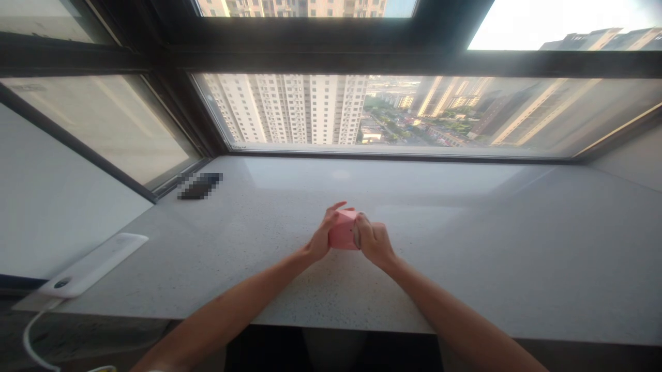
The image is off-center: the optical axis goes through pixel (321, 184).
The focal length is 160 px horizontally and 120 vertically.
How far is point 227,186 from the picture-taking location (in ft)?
1.97

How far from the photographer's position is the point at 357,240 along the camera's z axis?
310mm

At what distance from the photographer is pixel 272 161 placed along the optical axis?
0.76 m

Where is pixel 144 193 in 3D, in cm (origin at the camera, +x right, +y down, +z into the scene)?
(-54.6, 3.9, 49.4)

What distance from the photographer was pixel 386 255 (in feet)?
0.95

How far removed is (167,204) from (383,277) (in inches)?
27.22

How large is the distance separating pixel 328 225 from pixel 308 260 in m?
0.10

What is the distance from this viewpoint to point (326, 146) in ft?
2.66

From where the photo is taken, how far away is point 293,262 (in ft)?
0.97

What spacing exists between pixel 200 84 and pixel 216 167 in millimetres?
404

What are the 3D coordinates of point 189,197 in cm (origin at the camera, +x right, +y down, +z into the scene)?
(-45.3, 6.2, 55.3)

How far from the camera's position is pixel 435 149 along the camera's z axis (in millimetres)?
841

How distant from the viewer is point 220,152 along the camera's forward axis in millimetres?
782

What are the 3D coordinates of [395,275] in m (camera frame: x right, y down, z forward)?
(0.134, 0.218, 0.288)

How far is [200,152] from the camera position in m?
0.74
